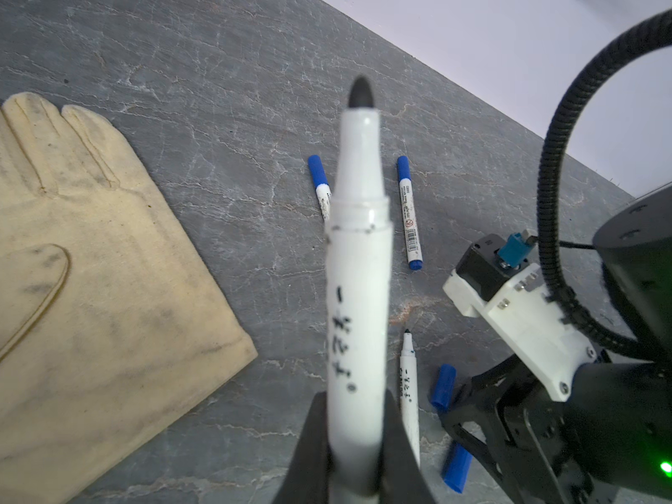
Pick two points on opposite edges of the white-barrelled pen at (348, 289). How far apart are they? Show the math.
Physical size ≈ 1.2 cm
Opposite edges: (326, 289), (389, 289)
Size in pixels = 389 - 326 = 63 px
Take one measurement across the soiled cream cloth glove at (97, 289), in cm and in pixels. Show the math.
Physical size ≈ 22.7 cm
Opposite edges: (97, 114), (97, 478)
Size in pixels = 478 - 114 = 364 px
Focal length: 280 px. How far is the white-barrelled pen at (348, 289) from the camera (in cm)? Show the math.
Distance from the camera = focal length · physical size / size in pixels = 280 · 1.2 / 63 = 5.3 cm
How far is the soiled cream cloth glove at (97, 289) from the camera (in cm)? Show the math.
Distance from the camera = focal length · physical size / size in pixels = 280 · 22.7 / 364 = 17.5 cm
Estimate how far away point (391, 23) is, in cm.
46.3
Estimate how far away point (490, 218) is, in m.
0.383
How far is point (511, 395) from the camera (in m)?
0.171
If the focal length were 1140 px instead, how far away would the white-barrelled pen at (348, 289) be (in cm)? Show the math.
Distance from the camera = focal length · physical size / size in pixels = 1140 · 1.2 / 63 = 21.7 cm
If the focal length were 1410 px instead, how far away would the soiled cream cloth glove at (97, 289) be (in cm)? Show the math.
Distance from the camera = focal length · physical size / size in pixels = 1410 · 22.7 / 364 = 87.9 cm
